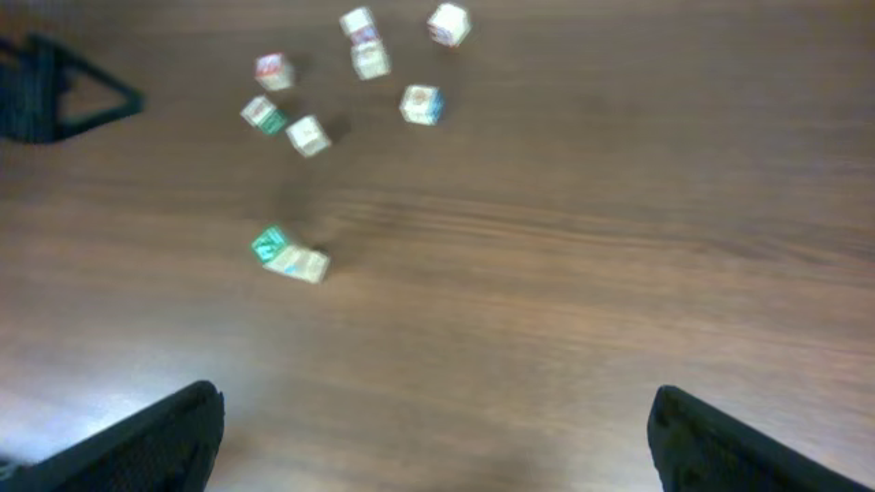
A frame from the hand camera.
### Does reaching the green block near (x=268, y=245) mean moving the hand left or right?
Left.

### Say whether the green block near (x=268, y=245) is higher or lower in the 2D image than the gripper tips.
Higher.

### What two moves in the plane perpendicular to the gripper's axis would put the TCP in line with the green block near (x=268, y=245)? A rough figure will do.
Left: 6 in and down: 4 in.

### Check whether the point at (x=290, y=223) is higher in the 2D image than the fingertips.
Yes.

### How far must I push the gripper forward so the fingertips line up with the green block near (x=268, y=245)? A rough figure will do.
About 13 in.

